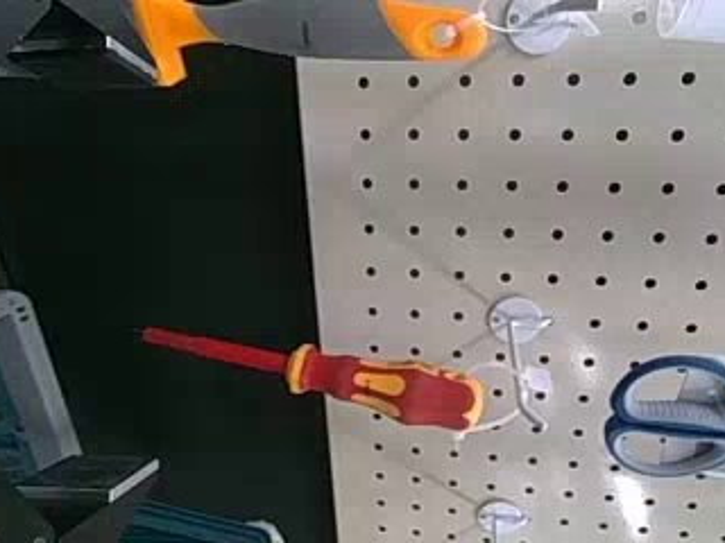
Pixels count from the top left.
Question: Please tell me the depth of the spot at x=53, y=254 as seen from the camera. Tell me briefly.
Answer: Close to 0.392 meters.

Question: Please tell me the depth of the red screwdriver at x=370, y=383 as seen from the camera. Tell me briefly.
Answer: Close to 0.248 meters.

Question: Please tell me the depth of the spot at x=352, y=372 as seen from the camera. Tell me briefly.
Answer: Close to 0.253 meters.

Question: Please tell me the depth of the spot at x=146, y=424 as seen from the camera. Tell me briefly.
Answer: Close to 0.440 meters.

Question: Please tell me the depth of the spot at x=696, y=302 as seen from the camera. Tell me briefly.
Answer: Close to 0.282 meters.

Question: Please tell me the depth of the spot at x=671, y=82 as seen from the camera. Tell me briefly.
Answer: Close to 0.246 meters.

